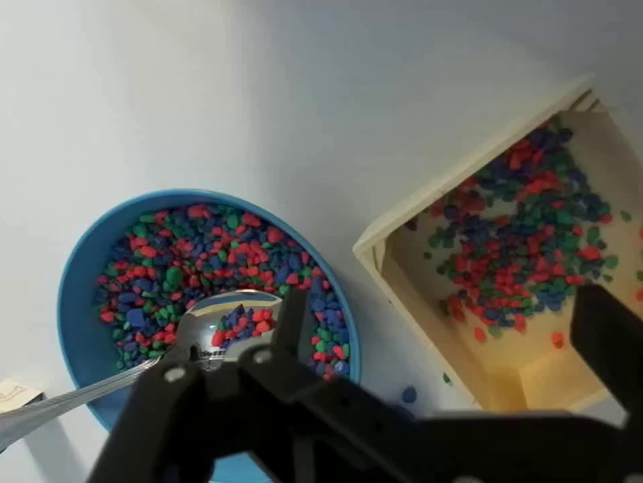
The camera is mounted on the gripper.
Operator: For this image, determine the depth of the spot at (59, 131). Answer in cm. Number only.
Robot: 33
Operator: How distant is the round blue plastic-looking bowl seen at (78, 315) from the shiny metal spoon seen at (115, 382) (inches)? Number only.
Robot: 2
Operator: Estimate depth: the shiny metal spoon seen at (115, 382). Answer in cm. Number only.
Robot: 30
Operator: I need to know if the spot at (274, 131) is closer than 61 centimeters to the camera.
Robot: yes
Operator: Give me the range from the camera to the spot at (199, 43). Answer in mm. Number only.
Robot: 296
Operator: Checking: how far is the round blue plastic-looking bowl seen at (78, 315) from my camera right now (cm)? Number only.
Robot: 30
